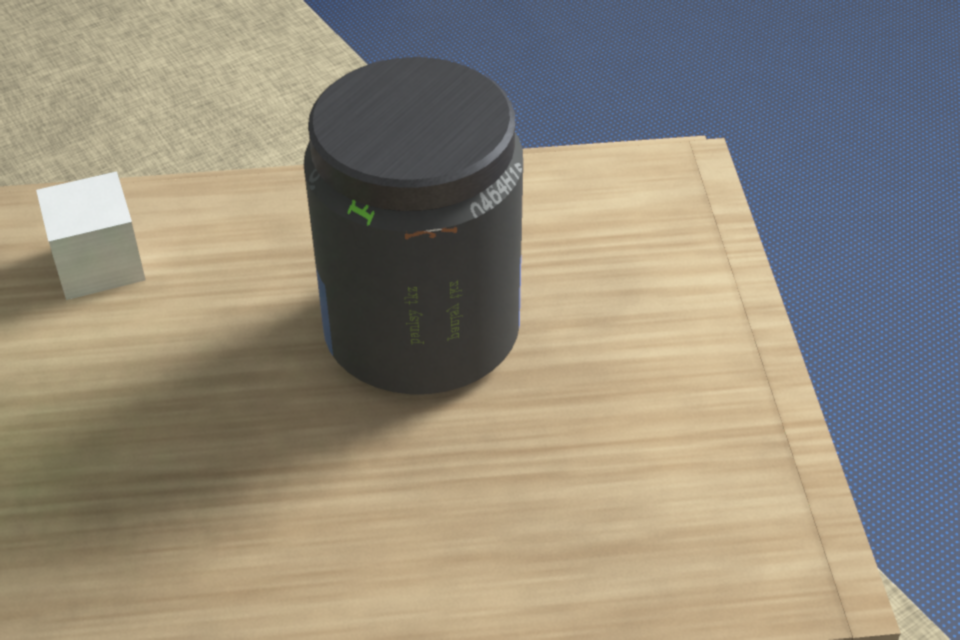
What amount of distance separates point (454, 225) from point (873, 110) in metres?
2.17

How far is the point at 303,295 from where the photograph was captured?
0.63 meters

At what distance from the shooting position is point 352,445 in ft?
1.87

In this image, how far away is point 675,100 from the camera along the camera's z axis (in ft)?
8.41

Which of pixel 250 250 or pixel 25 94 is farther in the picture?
pixel 25 94

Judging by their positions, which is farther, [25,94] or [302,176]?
[25,94]

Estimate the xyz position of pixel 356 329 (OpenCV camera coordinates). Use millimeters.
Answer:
(-49, 4, 563)

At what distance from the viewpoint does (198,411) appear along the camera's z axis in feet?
1.91

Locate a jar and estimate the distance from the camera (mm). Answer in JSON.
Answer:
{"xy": [416, 223], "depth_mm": 516}

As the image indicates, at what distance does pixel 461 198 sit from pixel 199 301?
164 mm

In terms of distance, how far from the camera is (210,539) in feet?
1.77

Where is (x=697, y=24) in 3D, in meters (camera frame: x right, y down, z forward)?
(0.414, -0.562, 2.725)

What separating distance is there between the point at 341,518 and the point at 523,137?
1990mm

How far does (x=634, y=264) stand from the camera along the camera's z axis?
641mm

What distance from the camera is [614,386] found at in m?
0.59

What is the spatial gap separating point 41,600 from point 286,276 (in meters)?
0.18

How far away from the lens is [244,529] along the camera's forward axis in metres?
0.54

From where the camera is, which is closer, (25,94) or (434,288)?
(434,288)
